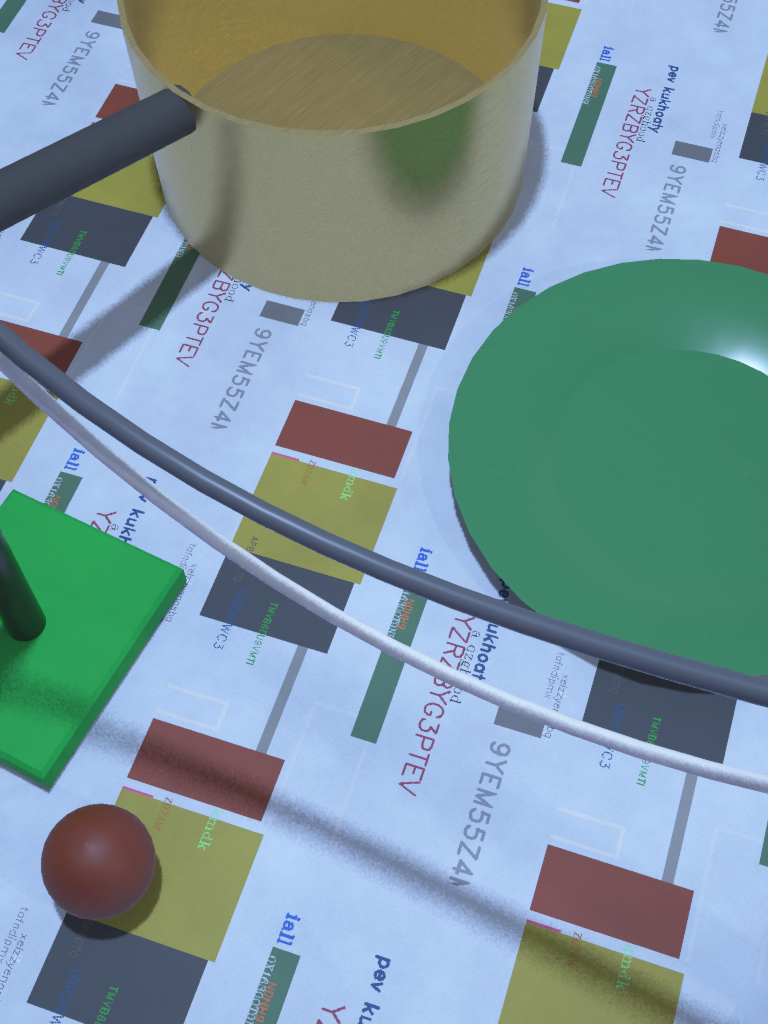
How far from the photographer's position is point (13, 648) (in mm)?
572

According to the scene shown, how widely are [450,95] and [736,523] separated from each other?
297mm

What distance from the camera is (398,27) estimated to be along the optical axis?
76.5 cm

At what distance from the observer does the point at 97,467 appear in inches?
24.97

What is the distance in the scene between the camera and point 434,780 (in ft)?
1.824

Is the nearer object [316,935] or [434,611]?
[316,935]

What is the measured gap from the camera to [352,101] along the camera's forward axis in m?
0.747

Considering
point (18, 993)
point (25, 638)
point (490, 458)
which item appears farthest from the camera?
point (490, 458)

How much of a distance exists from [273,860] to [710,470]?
263mm

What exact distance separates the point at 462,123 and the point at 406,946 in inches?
13.66

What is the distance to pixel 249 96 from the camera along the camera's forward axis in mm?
750

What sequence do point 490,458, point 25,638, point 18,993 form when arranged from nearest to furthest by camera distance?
point 18,993 → point 25,638 → point 490,458

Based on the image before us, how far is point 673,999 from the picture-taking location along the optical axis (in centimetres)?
51.2

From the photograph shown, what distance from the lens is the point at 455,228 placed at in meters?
0.661

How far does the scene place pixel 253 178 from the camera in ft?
2.013

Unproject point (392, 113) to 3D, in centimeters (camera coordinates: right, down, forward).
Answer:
(0.5, -21.7, 74.2)

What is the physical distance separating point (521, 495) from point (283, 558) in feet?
0.361

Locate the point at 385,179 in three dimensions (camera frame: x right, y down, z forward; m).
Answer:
(0.001, -0.148, 0.609)

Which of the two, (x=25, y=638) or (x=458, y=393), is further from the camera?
(x=458, y=393)

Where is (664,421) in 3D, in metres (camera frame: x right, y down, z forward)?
(0.131, -0.042, 0.639)

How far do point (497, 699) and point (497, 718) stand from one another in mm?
177

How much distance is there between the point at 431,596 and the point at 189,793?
23.5cm
